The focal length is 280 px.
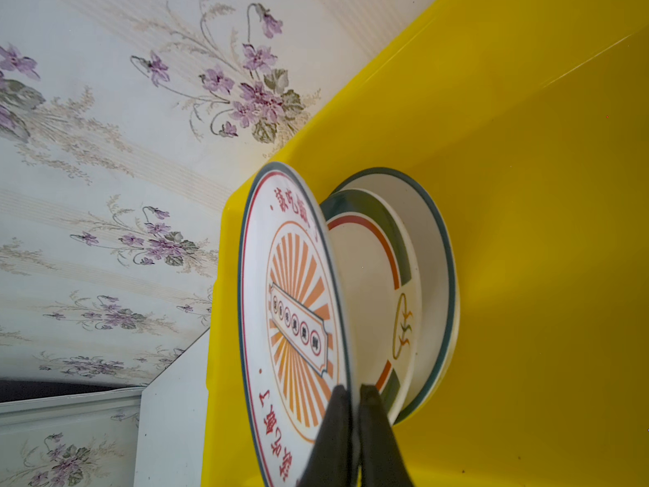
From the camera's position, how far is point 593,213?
142mm

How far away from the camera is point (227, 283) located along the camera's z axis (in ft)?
0.880

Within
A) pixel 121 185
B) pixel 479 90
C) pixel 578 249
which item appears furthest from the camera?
pixel 121 185

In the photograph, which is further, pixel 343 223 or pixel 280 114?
pixel 280 114

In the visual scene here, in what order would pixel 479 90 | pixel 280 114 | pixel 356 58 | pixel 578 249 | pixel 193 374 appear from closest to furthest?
pixel 578 249 < pixel 479 90 < pixel 356 58 < pixel 280 114 < pixel 193 374

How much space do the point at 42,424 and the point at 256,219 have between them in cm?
78.4

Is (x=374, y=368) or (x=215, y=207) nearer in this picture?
(x=374, y=368)

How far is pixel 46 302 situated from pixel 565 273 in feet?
2.051

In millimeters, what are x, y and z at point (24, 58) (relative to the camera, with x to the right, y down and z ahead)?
(-211, -123, 220)

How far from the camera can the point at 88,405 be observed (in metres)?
0.675

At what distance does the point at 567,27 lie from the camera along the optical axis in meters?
0.141

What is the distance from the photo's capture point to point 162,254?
1.313ft

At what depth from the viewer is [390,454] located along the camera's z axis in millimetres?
61

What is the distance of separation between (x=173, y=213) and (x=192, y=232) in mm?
36

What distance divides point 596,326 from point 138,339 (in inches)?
26.44

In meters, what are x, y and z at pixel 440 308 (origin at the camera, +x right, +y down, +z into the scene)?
(0.063, 0.033, 0.145)

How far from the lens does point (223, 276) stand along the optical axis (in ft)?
0.886

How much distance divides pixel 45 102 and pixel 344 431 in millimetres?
320

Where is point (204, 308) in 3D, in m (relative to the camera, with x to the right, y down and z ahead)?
(-0.204, 0.105, 0.505)

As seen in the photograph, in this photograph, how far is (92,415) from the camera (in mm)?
685

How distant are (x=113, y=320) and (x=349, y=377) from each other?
0.564 metres

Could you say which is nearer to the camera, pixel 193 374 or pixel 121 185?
pixel 121 185

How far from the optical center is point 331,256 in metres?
0.100
